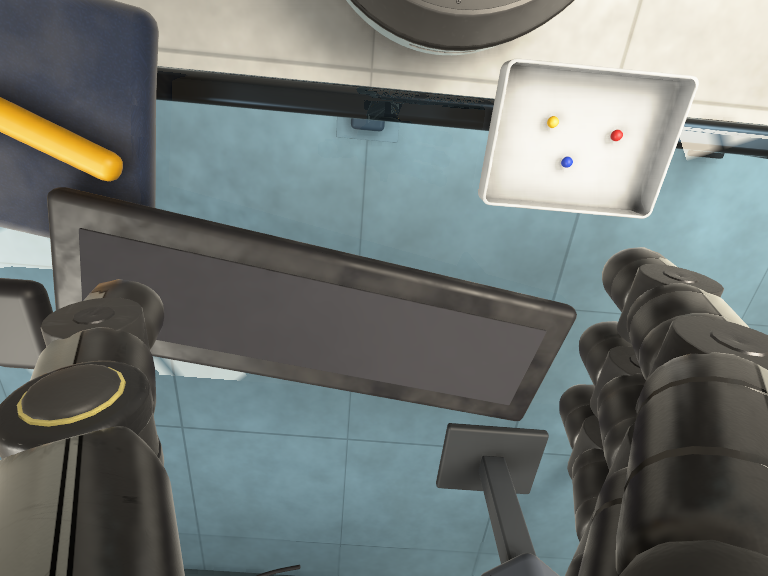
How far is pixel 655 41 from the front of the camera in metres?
0.965

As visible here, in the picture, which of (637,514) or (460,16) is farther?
(460,16)

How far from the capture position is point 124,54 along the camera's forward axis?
33.1cm

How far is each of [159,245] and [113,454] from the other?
34.0cm

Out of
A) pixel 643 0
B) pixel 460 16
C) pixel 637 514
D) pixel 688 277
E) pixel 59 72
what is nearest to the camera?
pixel 637 514

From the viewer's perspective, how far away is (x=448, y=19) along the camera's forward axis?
2.321ft

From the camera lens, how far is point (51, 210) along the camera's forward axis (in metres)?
0.358

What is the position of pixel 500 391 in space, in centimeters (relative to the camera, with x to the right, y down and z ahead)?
(13.3, 11.8, 46.5)

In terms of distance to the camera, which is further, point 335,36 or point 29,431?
point 335,36

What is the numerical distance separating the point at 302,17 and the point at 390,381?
0.908 meters

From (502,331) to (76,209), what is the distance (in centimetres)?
41.6

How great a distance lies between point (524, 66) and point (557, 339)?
0.886 ft

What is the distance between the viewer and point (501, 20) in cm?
71.5

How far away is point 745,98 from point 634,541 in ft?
4.554

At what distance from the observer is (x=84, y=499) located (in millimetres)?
68

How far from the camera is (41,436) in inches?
3.16

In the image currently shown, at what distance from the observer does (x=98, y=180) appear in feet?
1.225

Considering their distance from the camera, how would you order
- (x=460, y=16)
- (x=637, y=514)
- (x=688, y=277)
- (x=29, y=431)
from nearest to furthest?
(x=637, y=514) → (x=29, y=431) → (x=688, y=277) → (x=460, y=16)

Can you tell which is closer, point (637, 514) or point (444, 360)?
point (637, 514)

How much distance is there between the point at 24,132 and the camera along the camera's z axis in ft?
1.100

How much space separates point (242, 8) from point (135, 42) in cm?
77.3

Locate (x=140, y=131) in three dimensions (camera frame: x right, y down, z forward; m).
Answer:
(-0.212, -0.136, 0.356)

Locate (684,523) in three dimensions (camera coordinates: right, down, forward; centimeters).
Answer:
(3.5, 2.7, 4.7)
